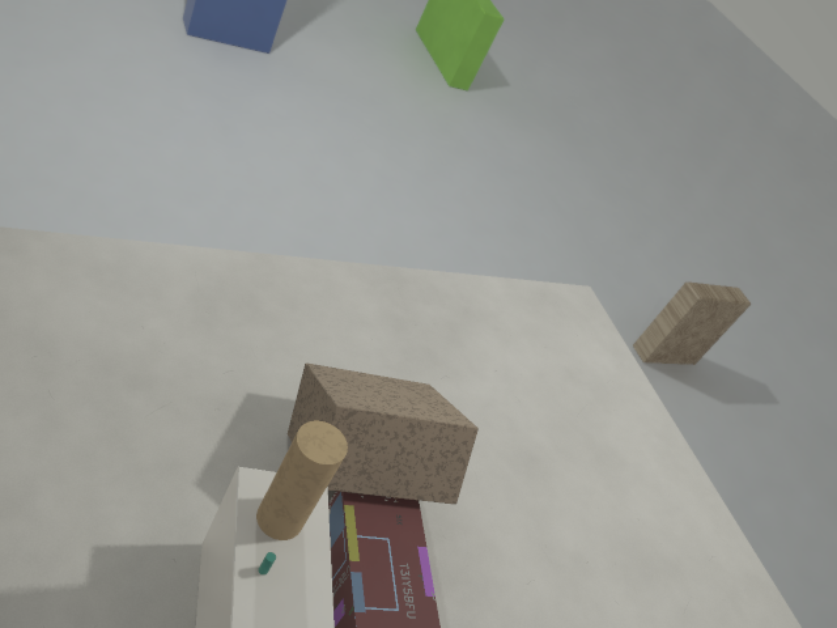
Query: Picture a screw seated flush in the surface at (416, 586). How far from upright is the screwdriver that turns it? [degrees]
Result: roughly 0 deg
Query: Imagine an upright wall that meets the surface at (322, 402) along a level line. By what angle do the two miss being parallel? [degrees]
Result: roughly 0 deg
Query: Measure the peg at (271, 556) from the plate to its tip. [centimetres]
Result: roughly 1 centimetre
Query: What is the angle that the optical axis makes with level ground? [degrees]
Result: roughly 37 deg
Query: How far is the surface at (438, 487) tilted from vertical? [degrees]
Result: roughly 32 deg
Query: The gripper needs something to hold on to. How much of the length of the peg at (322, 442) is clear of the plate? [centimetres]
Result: roughly 6 centimetres
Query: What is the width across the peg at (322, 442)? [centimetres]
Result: roughly 2 centimetres
